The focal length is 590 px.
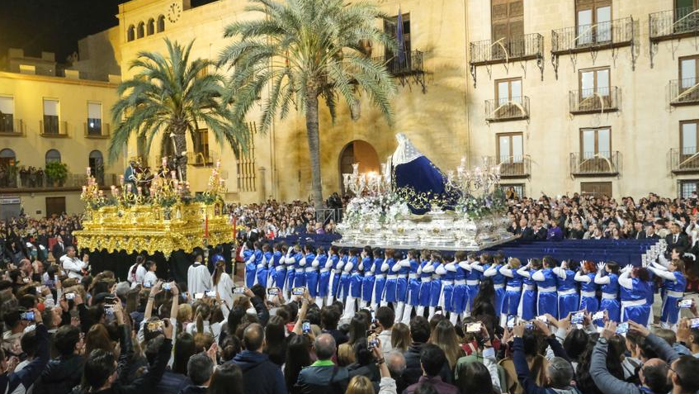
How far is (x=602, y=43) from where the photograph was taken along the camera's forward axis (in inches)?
1000

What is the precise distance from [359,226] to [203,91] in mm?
12649

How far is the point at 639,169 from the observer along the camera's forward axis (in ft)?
82.2

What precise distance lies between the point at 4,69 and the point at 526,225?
3945 cm

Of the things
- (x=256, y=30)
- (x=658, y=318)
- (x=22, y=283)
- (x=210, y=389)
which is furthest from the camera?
(x=256, y=30)

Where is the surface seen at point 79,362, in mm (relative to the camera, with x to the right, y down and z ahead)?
(-2513, 1537, 5493)

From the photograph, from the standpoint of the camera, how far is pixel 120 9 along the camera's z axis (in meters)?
42.4

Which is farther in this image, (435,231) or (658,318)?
(435,231)

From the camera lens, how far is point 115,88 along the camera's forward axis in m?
42.8

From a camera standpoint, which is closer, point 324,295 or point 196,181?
point 324,295

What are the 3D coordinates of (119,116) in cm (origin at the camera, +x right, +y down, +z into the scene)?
(-1028, -361, 2634)

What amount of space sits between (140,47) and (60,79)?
5.69 m

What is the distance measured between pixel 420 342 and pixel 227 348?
1874mm

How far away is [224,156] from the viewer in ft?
122

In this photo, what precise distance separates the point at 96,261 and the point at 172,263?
9.95ft

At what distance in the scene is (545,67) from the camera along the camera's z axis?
26.8 metres

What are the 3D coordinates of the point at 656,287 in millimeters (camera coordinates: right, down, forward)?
(6254, 1849, 12042)

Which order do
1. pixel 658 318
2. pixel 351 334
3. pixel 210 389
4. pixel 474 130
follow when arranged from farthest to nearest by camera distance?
1. pixel 474 130
2. pixel 658 318
3. pixel 351 334
4. pixel 210 389

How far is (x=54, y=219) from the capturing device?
31.0 metres

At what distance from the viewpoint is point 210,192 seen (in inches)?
714

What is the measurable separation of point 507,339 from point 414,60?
25.7m

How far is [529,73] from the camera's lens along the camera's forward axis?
27.3 m

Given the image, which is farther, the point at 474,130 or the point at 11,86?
the point at 11,86
